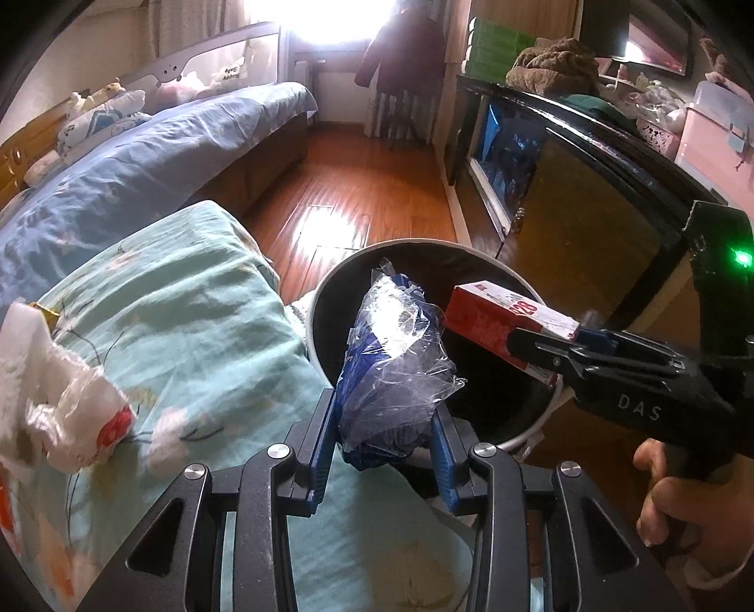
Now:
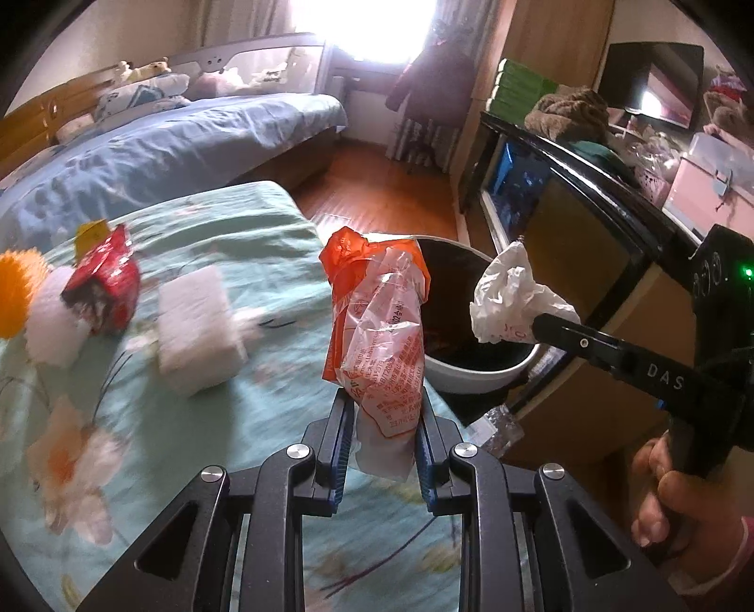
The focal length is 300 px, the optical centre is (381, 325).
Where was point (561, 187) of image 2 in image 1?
[559, 147]
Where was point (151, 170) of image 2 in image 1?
[100, 207]
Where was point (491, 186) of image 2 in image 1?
[479, 153]
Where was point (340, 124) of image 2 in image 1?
[310, 110]
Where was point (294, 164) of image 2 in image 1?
[266, 159]
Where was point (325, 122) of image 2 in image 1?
[293, 109]
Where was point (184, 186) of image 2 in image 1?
[143, 213]
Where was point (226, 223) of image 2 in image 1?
[153, 276]
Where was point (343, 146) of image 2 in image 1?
[317, 131]
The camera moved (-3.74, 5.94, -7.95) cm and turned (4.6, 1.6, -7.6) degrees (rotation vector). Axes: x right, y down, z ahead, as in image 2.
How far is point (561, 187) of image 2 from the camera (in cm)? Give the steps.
Match in image 1: (559, 147)
Lens distortion: too large to triangulate
Depth ≈ 51.1 cm
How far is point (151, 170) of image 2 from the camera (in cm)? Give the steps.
Match in image 1: (100, 207)
Lens distortion: too large to triangulate
Depth ≈ 43.1 cm
